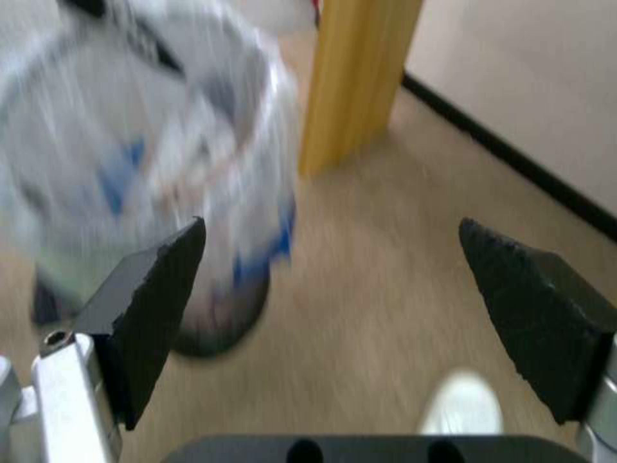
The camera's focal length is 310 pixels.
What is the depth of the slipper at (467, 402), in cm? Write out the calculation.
Physical size ≈ 11.4 cm
Edges: (429, 402), (499, 402)
Size in pixels = 499 - 429 = 70 px
Depth = focal length · physical size / size in pixels = 310 · 11.4 / 70 = 50.5 cm
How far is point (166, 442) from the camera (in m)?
0.43
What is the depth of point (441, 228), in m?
0.76
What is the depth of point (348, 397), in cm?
50.5
